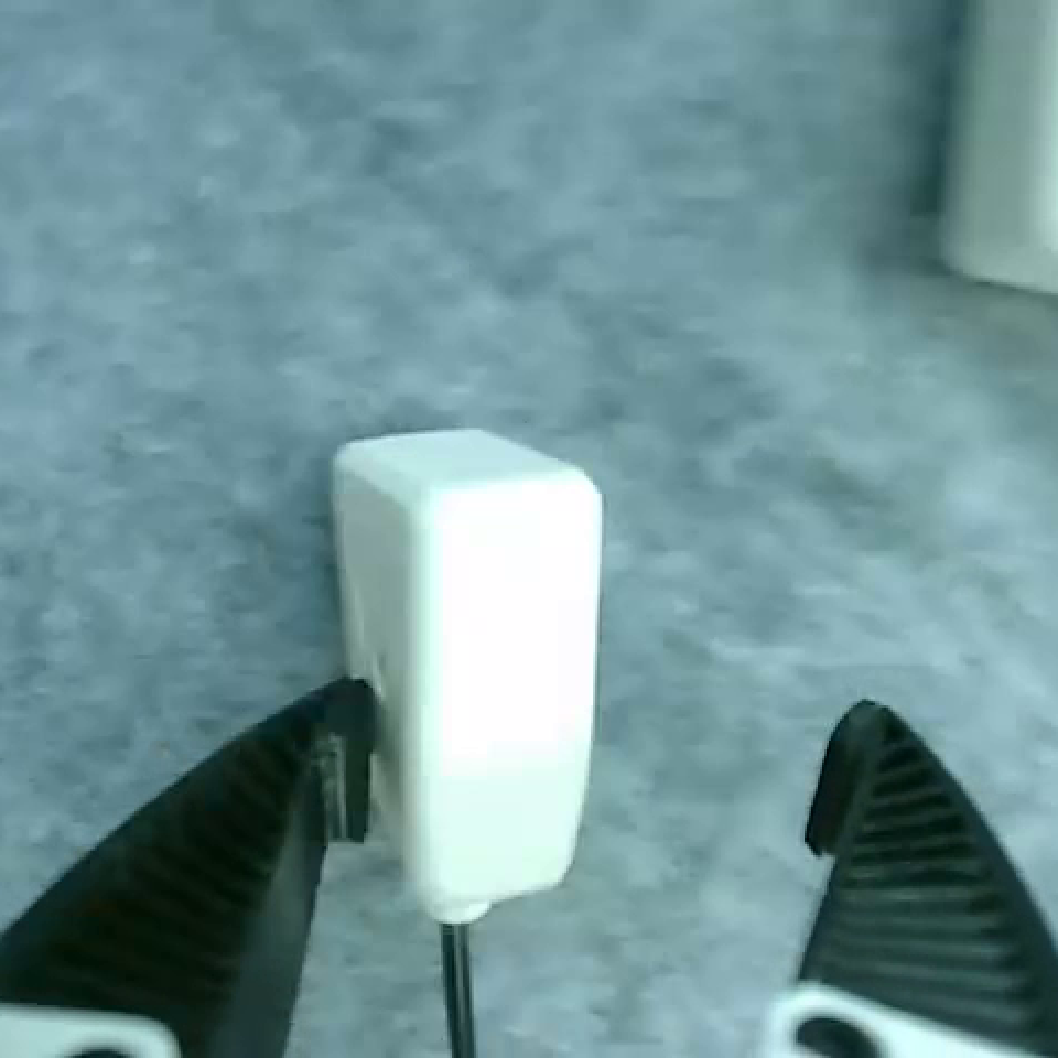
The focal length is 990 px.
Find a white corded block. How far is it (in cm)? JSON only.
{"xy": [468, 530], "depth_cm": 10.1}
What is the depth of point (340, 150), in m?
0.11
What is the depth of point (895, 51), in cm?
11.0
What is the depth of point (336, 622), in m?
0.13
